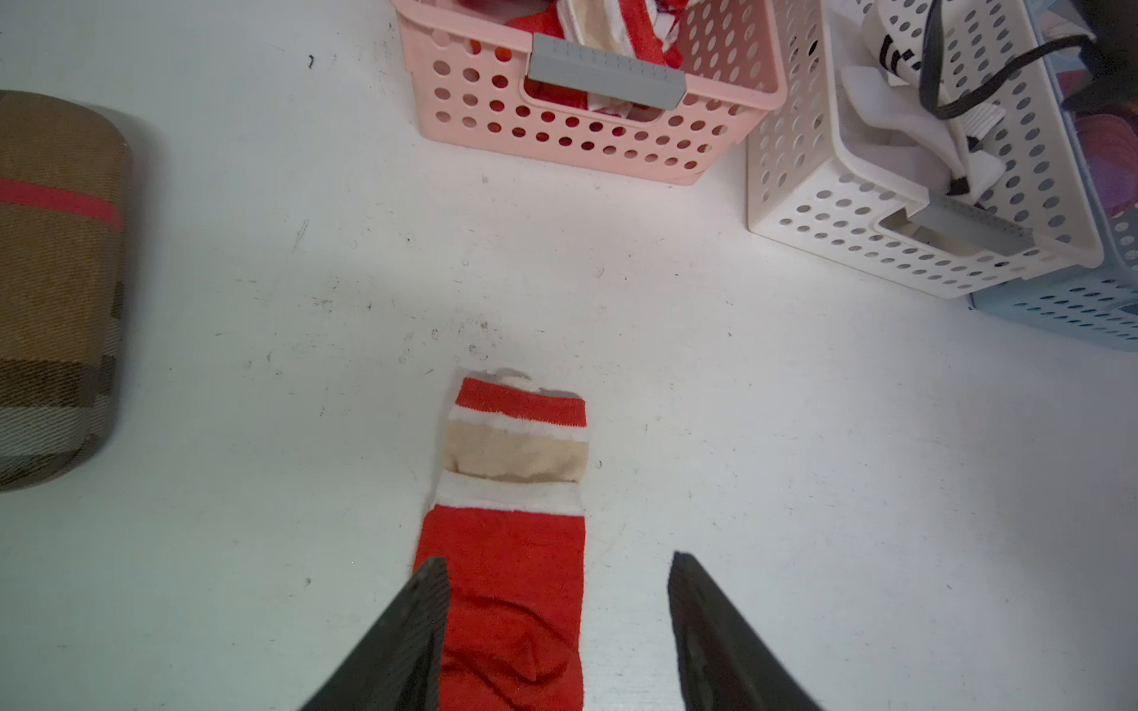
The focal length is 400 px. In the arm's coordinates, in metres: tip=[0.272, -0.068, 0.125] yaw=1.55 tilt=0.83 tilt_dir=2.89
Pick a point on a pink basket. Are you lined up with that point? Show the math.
Pink basket: at (464, 55)
Where the gripper would land, going straight down: (509, 535)
Error right in the picture ≈ -0.037 m
Error up in the picture ≈ 0.205 m
Picture right, in the arm's axes = (cos(yaw), sin(yaw)) = (cos(1.55), sin(1.55)) = (0.021, 1.000)
Picture up, in the arm's axes = (-sin(yaw), cos(yaw)) = (-1.000, 0.021)
Move = error right × picture right + error up × picture up = -0.037 × (0.021, 1.000) + 0.205 × (-1.000, 0.021) = (-0.206, -0.033) m
New position = tip + move = (0.272, -0.068) + (-0.206, -0.033) = (0.066, -0.101) m
Distance to move = √((-0.206)² + (-0.033)²) = 0.209 m
Lined up (within 0.02 m)? 0.209 ≥ 0.02, so no
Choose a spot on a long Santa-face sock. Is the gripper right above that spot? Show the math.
Long Santa-face sock: at (504, 524)
Where the gripper would land, going straight down: (509, 535)
Error right in the picture ≈ -0.003 m
Error up in the picture ≈ 0.005 m
Picture right, in the arm's axes = (cos(yaw), sin(yaw)) = (cos(1.55), sin(1.55)) = (0.021, 1.000)
Picture up, in the arm's axes = (-sin(yaw), cos(yaw)) = (-1.000, 0.021)
Move = error right × picture right + error up × picture up = -0.003 × (0.021, 1.000) + 0.005 × (-1.000, 0.021) = (-0.005, -0.003) m
New position = tip + move = (0.272, -0.068) + (-0.005, -0.003) = (0.267, -0.071) m
Distance to move = √((-0.005)² + (-0.003)²) = 0.006 m
Lined up (within 0.02 m)? 0.006 < 0.02, so yes
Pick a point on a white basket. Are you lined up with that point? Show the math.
White basket: at (820, 196)
Where the gripper would land, going straight down: (509, 535)
Error right in the picture ≈ 0.180 m
Error up in the picture ≈ 0.182 m
Picture right, in the arm's axes = (cos(yaw), sin(yaw)) = (cos(1.55), sin(1.55)) = (0.021, 1.000)
Picture up, in the arm's axes = (-sin(yaw), cos(yaw)) = (-1.000, 0.021)
Move = error right × picture right + error up × picture up = 0.180 × (0.021, 1.000) + 0.182 × (-1.000, 0.021) = (-0.178, 0.184) m
New position = tip + move = (0.272, -0.068) + (-0.178, 0.184) = (0.094, 0.116) m
Distance to move = √((-0.178)² + 0.184²) = 0.256 m
Lined up (within 0.02 m)? 0.256 ≥ 0.02, so no
